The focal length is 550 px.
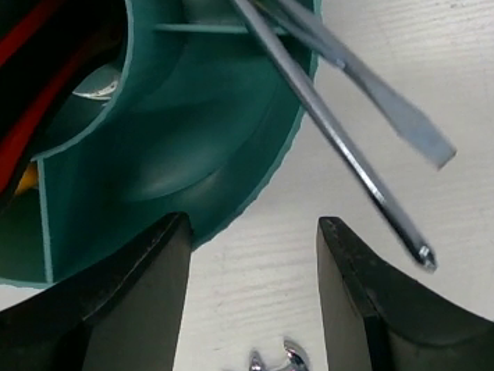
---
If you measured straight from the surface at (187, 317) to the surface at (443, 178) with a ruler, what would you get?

about 139 mm

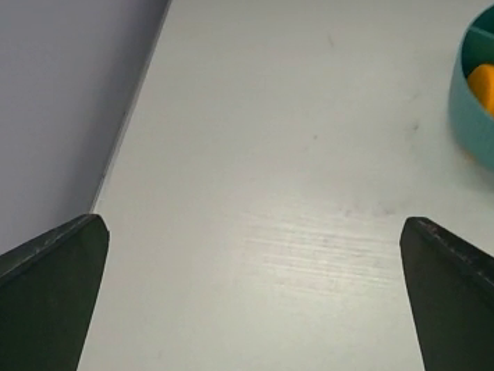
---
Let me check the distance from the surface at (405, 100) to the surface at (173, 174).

about 237 mm

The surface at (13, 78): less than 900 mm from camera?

yes

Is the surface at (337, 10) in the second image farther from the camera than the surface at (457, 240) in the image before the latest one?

yes

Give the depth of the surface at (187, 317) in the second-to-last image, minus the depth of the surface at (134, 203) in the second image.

-261 mm

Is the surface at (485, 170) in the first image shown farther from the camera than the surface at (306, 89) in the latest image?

no

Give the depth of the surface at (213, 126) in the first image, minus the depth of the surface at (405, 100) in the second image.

-304 mm

